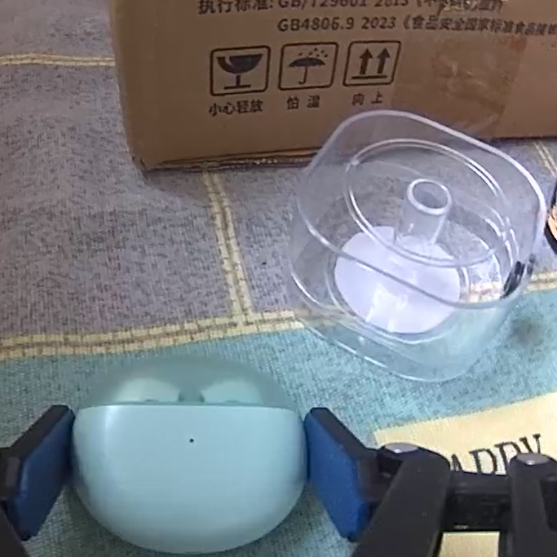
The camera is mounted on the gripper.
The open cardboard box at (361, 71) doesn't move. Which way, right or left, does the pale blue earbud case at (187, 461) need to travel in the image to reach it?
Right.

Toward the pale blue earbud case at (187, 461), does the open cardboard box at (361, 71) need to move up or down in the image?
Down.

depth check: moving the open cardboard box at (361, 71) to the pale blue earbud case at (187, 461), does it go closer to the camera or farther from it?
Closer.

